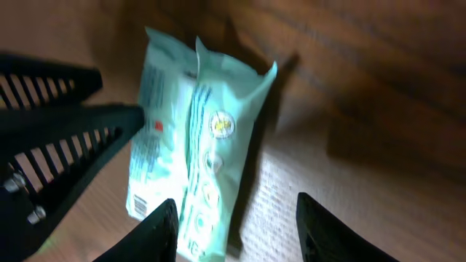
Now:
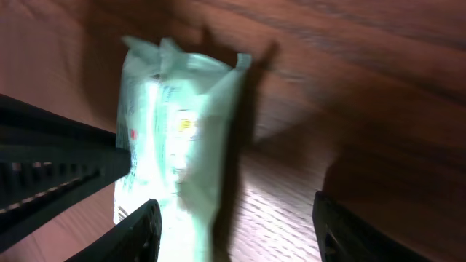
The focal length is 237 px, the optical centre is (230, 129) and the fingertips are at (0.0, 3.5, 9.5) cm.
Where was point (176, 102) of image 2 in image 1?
[213, 104]
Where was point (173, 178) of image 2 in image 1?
[199, 170]
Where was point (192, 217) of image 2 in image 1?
[218, 204]
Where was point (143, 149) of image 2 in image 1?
[170, 142]
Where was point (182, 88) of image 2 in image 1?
[216, 91]
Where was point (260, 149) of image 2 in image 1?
[280, 140]
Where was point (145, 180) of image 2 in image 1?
[166, 171]
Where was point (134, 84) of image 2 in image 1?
[164, 78]
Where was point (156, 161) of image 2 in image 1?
[184, 154]
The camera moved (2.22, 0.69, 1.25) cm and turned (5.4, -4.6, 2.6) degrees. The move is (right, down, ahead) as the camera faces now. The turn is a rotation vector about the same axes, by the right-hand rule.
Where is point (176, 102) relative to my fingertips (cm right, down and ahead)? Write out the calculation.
Match in image 1: (213, 104)
Lens distortion: small
With the camera's turn undone = (213, 104) rotated by (-5.4, 4.6, -2.6) degrees = (232, 127)
Shift in x = 232 - 176 = 56 px
Pixels from centre = 232 - 230 = 2 px
Depth = (focal length × move right - pixels from centre × move ahead) / shift = (237 × 2.22 - 2 × 1.25) / 56 = (526.14 - 2.5) / 56 = 523.64 / 56 = 9.4 cm
Right of the camera = (x - centre x) × depth / focal length = (176 - 230) × 9.4 / 237 = -2.1 cm
Down from the camera = (y - centre y) × depth / focal length = (102 - 129) × 9.4 / 237 = -1.1 cm
Offset = (right, down, depth) - fingertips = (-2.1, -1.1, 9.4) - (0.0, 3.5, 9.5) = (-2.1, -4.6, -0.1) cm
Between the fingers? no
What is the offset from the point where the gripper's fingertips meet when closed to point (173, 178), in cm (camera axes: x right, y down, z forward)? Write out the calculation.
Match in image 1: (199, 170)
Lens distortion: small
With the camera's turn undone = (199, 170) rotated by (-5.4, 4.6, -2.6) degrees = (220, 194)
Shift in x = 220 - 173 = 47 px
Pixels from centre = 220 - 230 = -10 px
Depth = (focal length × move right - pixels from centre × move ahead) / shift = (237 × 2.22 - (-10) × 1.25) / 47 = (526.14 - (-12.5)) / 47 = 538.64 / 47 = 11.5 cm
Right of the camera = (x - centre x) × depth / focal length = (173 - 230) × 11.5 / 237 = -2.8 cm
Down from the camera = (y - centre y) × depth / focal length = (178 - 129) × 11.5 / 237 = 2.4 cm
Offset = (right, down, depth) - fingertips = (-2.8, 2.4, 11.5) - (0.0, 3.5, 9.5) = (-2.8, -1.1, 2.0) cm
Between the fingers? no
